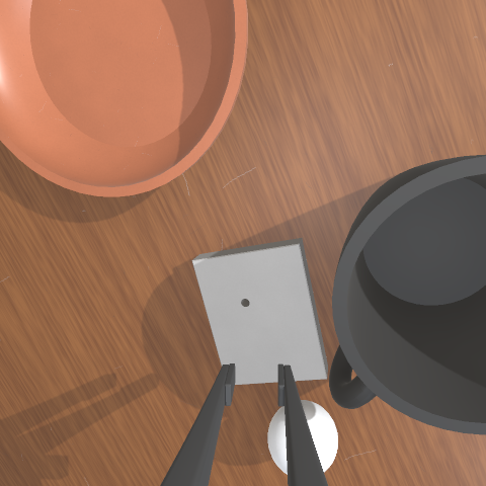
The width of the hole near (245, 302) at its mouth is 5 mm.
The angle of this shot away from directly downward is 23°.
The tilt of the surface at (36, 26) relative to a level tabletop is 0°.
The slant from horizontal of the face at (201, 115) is 37°.
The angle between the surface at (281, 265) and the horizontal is 0°.
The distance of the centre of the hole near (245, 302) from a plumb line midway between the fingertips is 19 mm.
